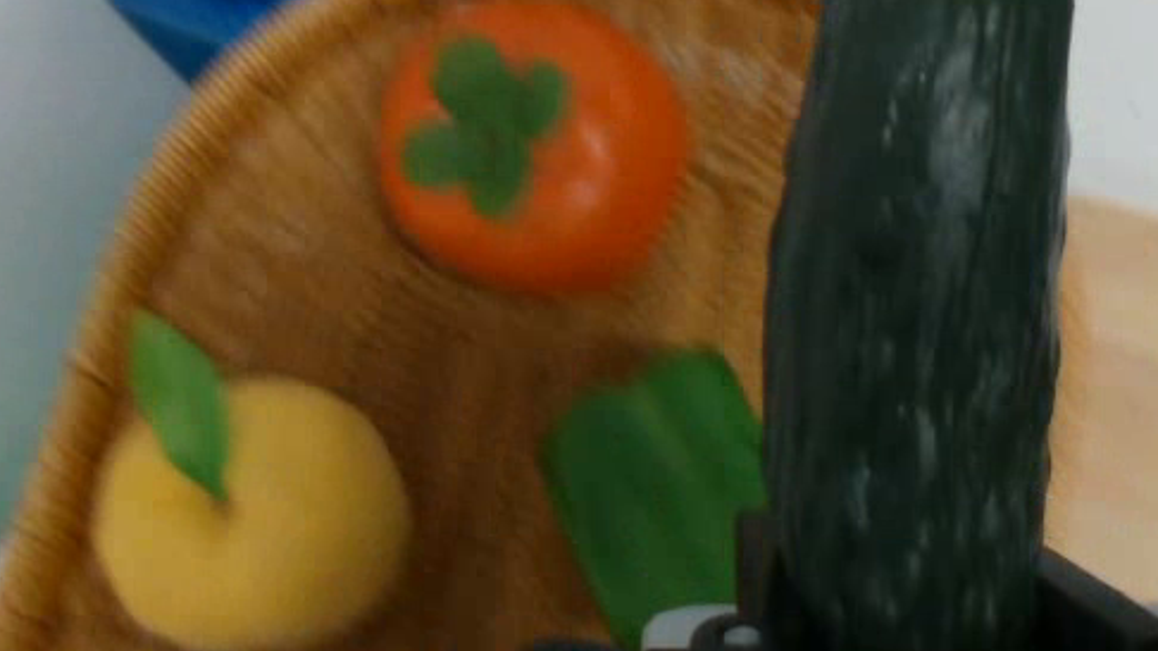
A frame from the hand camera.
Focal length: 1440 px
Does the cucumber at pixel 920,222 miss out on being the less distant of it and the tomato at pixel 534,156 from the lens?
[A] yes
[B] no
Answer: [B] no
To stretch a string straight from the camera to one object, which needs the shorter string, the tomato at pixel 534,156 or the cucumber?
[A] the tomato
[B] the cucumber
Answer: [B] the cucumber
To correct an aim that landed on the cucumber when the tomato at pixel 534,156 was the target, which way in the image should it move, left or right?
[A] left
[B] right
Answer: [A] left
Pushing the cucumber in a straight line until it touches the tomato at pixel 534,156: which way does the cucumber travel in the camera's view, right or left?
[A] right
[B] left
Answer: [B] left
